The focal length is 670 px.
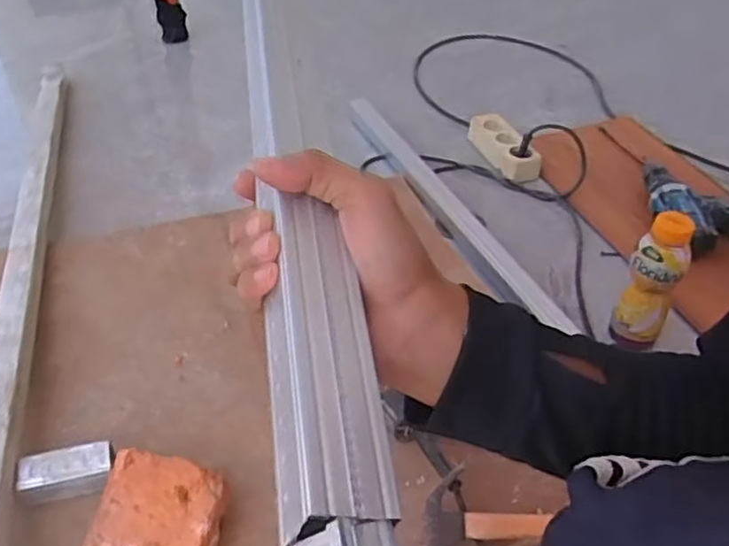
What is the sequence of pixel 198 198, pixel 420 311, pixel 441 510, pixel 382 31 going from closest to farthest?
pixel 420 311 < pixel 441 510 < pixel 198 198 < pixel 382 31

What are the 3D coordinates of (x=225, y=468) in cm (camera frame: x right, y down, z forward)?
(-14.1, 19.8, 67.7)

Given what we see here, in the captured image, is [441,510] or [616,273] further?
[616,273]

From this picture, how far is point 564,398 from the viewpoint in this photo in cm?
31.7

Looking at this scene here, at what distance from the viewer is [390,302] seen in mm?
300

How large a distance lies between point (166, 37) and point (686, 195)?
3.811 ft

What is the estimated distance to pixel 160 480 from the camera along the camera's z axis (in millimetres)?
613

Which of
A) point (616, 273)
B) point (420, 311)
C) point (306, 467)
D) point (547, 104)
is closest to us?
point (306, 467)

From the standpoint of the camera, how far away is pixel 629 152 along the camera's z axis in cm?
114.8

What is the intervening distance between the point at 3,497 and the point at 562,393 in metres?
0.520

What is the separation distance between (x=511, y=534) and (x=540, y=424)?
313 millimetres

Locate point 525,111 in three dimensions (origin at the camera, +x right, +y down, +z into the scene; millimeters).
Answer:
(304, -304, 1283)

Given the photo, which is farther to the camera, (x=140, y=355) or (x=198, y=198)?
(x=198, y=198)

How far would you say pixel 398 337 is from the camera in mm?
300

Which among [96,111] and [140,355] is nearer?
[140,355]

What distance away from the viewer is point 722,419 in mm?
339

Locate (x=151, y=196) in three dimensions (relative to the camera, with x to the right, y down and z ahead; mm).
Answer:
(-331, -118, 1049)

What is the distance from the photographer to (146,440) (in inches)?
27.56

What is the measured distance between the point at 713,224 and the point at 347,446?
84.2cm

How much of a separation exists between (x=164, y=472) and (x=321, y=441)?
1.419ft

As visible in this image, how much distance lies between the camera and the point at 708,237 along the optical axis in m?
0.916

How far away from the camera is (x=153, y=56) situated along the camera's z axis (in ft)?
4.969

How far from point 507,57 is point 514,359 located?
1.237 meters
